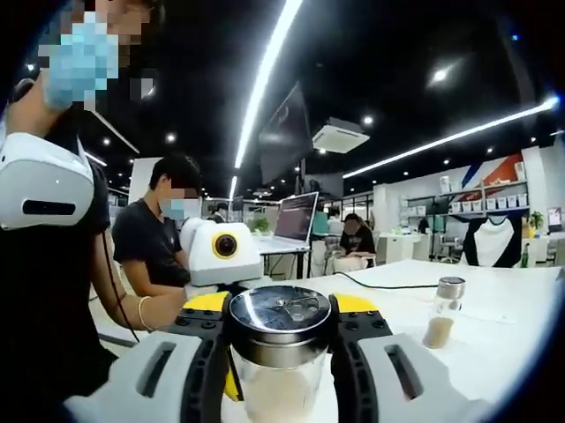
Find the distance between the black shirt at pixel (150, 242) and the camera.
Approximately 0.56m
camera to the open laptop at pixel (293, 229) longer than camera to the point at (372, 134)?
No
What is the depth value of the point at (179, 87)?
Approximately 2.09m
